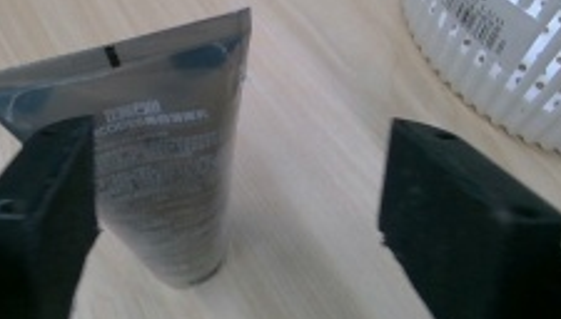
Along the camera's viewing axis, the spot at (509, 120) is 0.253 m out.
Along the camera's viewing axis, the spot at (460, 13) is 0.230 m out.
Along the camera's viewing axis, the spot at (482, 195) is 0.081 m out.
